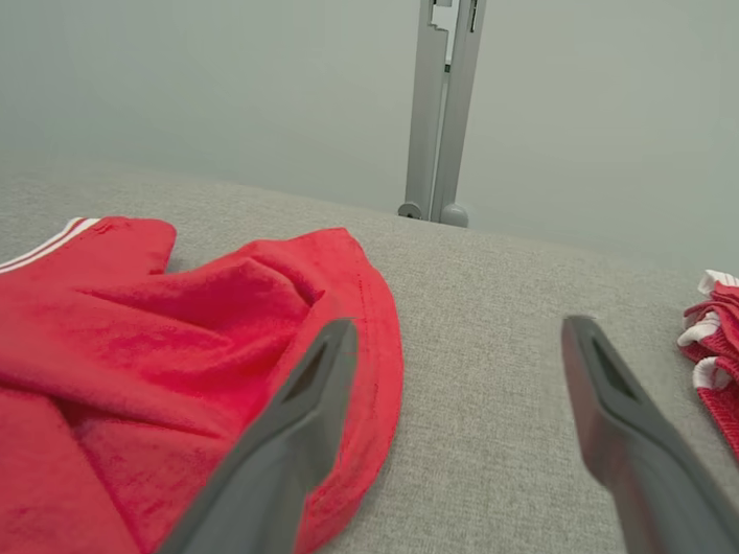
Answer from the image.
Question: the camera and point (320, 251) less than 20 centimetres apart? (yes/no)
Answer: no

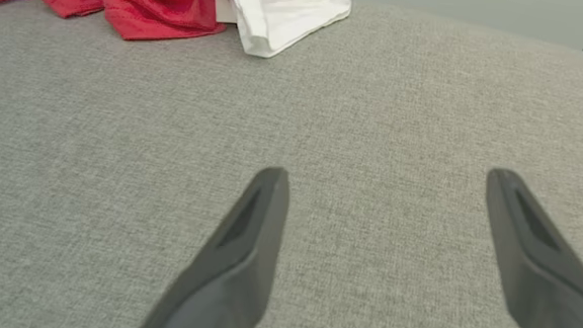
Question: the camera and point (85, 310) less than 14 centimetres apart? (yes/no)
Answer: no

